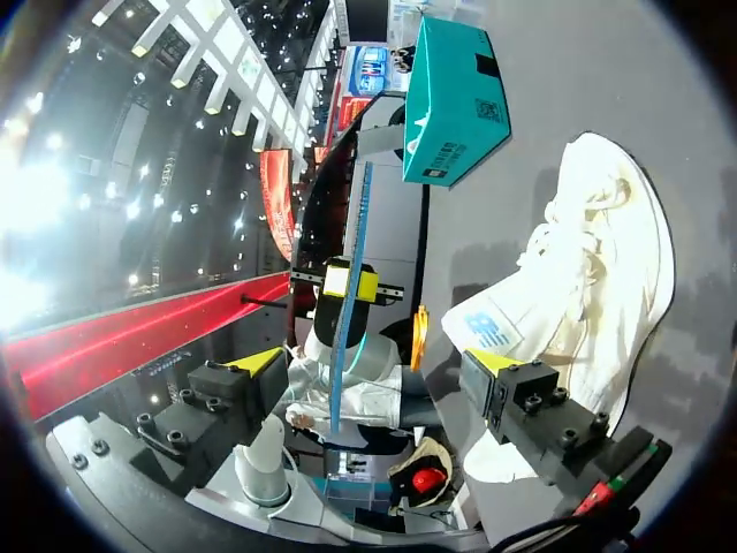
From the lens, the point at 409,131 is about 0.64m away.
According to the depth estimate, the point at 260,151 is 5.99m from the camera.
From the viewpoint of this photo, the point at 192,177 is 4.01m away.
